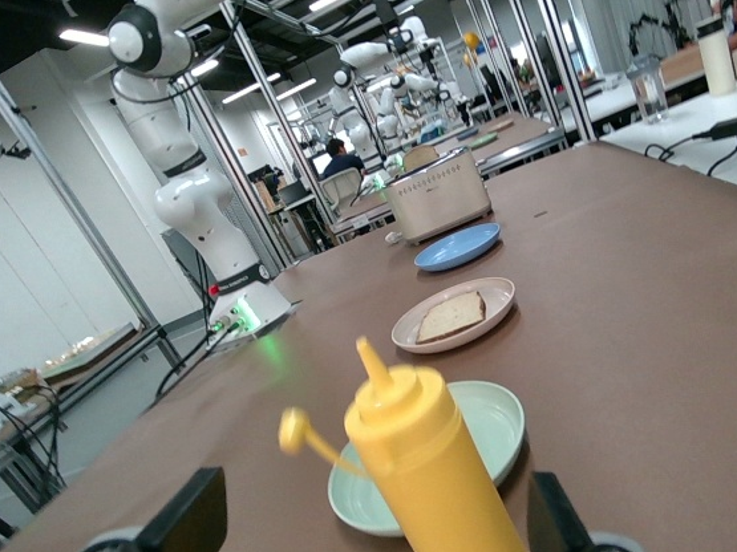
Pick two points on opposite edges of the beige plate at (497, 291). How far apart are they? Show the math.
Real size ≈ 19.3 cm
Edges: (397, 345), (514, 287)
Size in pixels = √((514 − 397)² + (345 − 287)²) = 131 px
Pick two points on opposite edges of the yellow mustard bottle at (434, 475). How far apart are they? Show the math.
Real size ≈ 5.7 cm
Edges: (385, 500), (477, 454)
Size in pixels = √((477 − 385)² + (500 − 454)²) = 103 px
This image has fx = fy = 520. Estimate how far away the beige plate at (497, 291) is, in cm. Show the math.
Depth = focal length × real size / size in pixels = 520 × 19.3 / 131 = 76.6 cm
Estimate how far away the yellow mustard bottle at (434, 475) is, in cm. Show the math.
Depth = focal length × real size / size in pixels = 520 × 5.7 / 103 = 28.8 cm
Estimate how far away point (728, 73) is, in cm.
147.5
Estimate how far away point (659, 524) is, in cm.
33.2
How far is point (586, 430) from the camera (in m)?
0.44
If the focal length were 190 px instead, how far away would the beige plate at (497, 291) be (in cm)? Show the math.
Depth = focal length × real size / size in pixels = 190 × 19.3 / 131 = 28.0 cm
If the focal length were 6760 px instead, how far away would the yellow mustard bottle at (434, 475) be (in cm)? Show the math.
Depth = focal length × real size / size in pixels = 6760 × 5.7 / 103 = 374.1 cm
